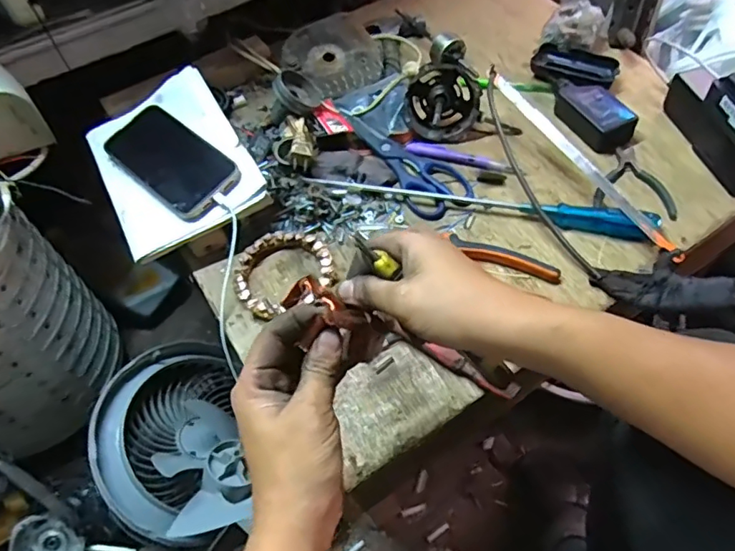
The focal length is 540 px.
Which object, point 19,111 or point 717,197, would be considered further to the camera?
point 19,111

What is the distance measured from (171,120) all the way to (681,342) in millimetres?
568

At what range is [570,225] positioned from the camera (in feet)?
1.871

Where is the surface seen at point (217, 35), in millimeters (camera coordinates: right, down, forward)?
(-214, -348, 804)

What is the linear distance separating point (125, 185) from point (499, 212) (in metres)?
0.413

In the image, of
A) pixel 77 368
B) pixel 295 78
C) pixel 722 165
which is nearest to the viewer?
pixel 722 165

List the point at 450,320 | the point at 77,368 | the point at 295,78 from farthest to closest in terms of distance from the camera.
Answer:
the point at 77,368
the point at 295,78
the point at 450,320

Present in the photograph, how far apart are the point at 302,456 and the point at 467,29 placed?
2.291 ft

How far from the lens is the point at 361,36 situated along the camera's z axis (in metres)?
0.758

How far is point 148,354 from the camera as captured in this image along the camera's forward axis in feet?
2.424

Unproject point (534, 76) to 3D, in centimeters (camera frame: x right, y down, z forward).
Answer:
(22.5, -26.8, 71.2)

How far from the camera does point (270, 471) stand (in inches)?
11.58

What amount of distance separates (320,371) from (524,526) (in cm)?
54.0

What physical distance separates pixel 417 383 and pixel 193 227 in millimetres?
283

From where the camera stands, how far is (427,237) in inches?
12.83

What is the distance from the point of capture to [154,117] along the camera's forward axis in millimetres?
640

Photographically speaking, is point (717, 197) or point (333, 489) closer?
point (333, 489)

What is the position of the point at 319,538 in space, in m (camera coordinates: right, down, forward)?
(-0.025, 0.140, 0.291)

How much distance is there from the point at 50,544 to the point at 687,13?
3.744 feet

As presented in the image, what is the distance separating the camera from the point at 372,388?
501 millimetres

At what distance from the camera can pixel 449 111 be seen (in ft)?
2.197

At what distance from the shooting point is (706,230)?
552 mm
